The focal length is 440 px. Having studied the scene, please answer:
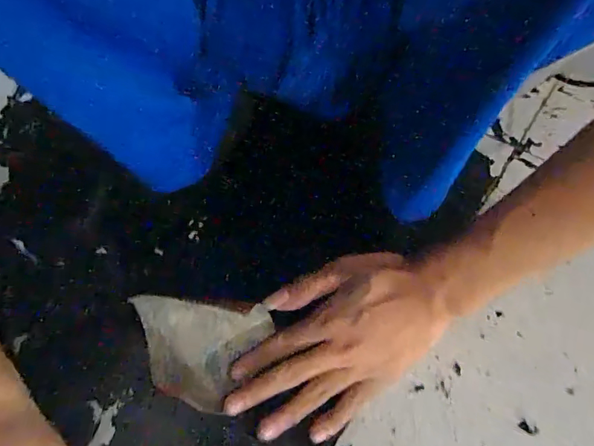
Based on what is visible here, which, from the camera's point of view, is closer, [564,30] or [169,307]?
[564,30]

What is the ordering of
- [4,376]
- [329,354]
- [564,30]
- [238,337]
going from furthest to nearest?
[238,337] → [329,354] → [4,376] → [564,30]

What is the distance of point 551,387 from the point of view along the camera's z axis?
34.3cm

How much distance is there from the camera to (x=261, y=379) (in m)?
0.32

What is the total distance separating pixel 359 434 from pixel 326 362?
6.0cm

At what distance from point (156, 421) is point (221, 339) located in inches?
2.88

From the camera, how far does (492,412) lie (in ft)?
1.08

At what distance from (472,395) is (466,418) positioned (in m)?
0.02

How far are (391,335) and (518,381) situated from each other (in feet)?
0.39

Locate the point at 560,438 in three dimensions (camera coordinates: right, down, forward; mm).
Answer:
(190, 155, 319)

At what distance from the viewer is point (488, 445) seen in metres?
0.32

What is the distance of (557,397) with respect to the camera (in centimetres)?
33.8

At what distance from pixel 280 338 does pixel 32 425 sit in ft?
0.53

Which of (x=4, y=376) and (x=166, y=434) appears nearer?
(x=4, y=376)

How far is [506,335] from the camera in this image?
363 mm

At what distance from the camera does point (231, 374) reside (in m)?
0.34

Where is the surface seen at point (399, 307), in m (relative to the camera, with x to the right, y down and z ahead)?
(0.072, 0.060, 0.311)

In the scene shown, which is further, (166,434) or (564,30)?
(166,434)

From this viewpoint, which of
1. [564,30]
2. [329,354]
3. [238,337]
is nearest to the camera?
[564,30]

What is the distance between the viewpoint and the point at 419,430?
1.050 feet

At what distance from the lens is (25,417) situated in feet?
0.79

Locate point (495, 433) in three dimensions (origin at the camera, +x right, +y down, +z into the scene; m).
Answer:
(0.144, 0.152, 0.320)

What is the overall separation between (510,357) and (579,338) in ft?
0.21
